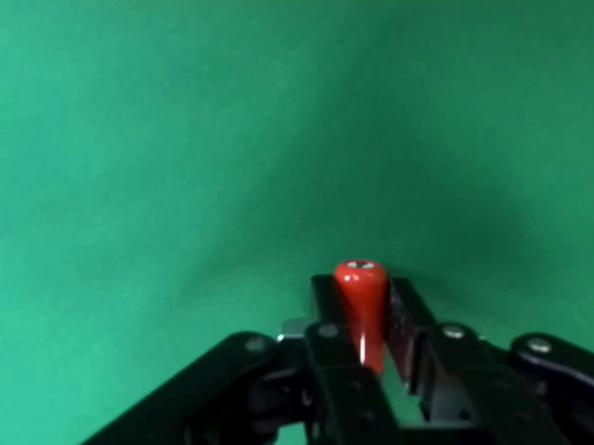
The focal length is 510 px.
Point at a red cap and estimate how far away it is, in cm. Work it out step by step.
Pixel: (361, 275)
Edge pixels: (355, 259), (383, 357)
Apparent size = sqrt((383 - 355)^2 + (357 - 259)^2) = 102 px
Physical size ≈ 3.4 cm
Distance = focal length * physical size / apparent size = 510 * 3.4 / 102 = 17.0 cm
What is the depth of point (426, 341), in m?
0.129
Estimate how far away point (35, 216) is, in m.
0.180
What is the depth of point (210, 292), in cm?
18.2
